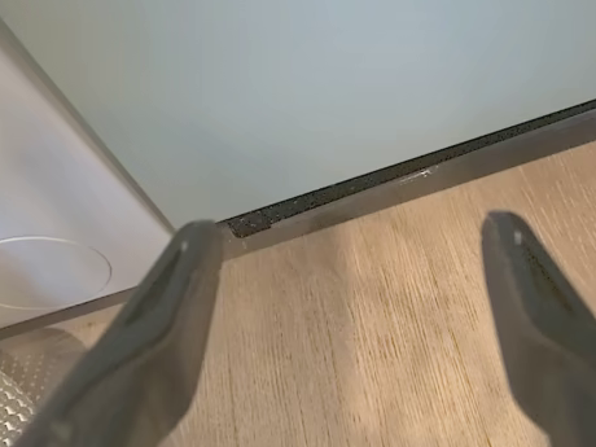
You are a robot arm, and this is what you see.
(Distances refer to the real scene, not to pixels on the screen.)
What is the distance between point 229,114 and point 144,30, measured point to point? No need to be exact. Tell me briefly.
About 8 centimetres, straight-line.
Camera-to-point 318,407 range? No need to be exact. Tell me briefly.
Maybe 50 centimetres.
What is the depth value of point 229,114? No need to be exact. Answer in a sentence.
The camera is 42 centimetres from point 229,114.
What distance is there between point 149,178 and point 329,420? No need to be exact. Tell me briefly.
~23 centimetres
Let me know the depth of point 149,178. No need to be exact. Tell me briefly.
Somewhere near 46 centimetres.
Is point 329,420 nearer to the point the photo was taken from than point 144,30? Reply YES or NO.
NO
Estimate the camera's range to point 594,347. No need to be exact. Tell me briefly.
Roughly 8 centimetres.
